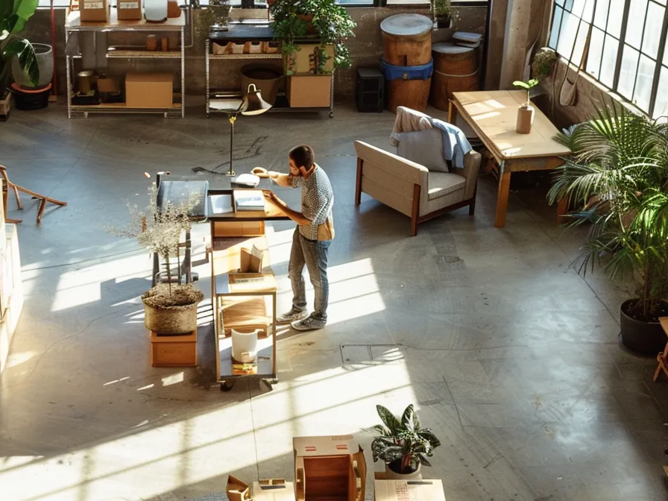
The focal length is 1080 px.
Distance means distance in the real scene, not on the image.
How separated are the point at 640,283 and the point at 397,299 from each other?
1.93 meters

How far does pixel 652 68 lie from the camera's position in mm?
9627

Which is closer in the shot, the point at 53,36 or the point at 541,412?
the point at 541,412

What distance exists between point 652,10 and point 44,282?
5.68 meters

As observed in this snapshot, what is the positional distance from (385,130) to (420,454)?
22.4 ft

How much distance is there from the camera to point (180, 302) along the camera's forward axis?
7335 millimetres

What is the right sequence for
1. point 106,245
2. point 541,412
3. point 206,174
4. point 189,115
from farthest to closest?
point 189,115 > point 206,174 > point 106,245 > point 541,412

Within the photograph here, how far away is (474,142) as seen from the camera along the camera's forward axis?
442 inches

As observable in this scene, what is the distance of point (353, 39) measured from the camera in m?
13.4

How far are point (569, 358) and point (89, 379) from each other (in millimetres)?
3391

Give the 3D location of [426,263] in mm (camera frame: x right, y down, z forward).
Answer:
(777, 110, 9237)

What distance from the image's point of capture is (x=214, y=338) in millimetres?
7815

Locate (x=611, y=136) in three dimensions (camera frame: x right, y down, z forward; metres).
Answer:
(1.97, -0.81, 7.96)

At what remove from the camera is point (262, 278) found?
7.33 meters

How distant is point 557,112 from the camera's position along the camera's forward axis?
11426mm

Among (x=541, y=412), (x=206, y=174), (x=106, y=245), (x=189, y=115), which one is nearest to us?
(x=541, y=412)

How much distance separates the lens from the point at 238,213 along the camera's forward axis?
299 inches

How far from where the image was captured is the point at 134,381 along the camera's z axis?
286 inches

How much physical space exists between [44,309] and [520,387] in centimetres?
357

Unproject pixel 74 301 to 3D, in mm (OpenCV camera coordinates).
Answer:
(-2024, 399, 8245)

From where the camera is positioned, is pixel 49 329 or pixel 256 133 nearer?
pixel 49 329

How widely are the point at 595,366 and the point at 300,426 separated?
2247 mm

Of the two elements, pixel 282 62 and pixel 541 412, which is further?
pixel 282 62
